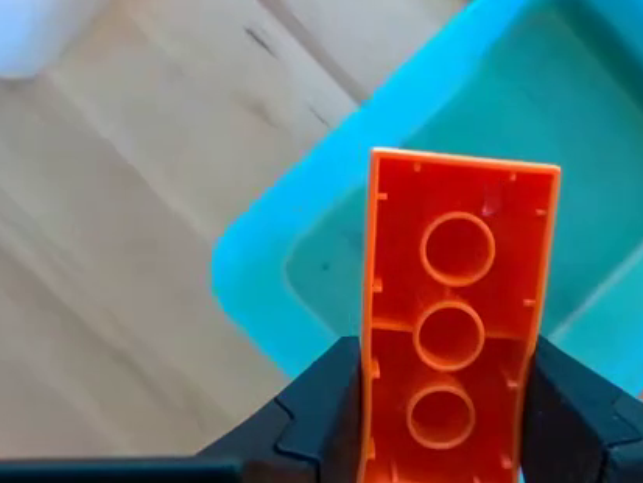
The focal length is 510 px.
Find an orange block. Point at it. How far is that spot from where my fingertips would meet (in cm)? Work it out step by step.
Where the fingertips would meet: at (433, 355), depth ≈ 10.9 cm
Orange block: at (458, 208), depth ≈ 8.6 cm
Ahead = object depth − fingertip depth = 8.6 − 10.9 = -2.3 cm
Right of the fingertips ≈ 0.2 cm
Down from the fingertips ≈ -2.9 cm
Straight-line distance = √(ahead² + right² + down²) = √((-2.3)² + 0.2² + (-2.9)²) = 3.7 cm
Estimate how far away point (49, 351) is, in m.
0.21
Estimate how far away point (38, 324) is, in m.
0.21
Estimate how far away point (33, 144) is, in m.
0.21
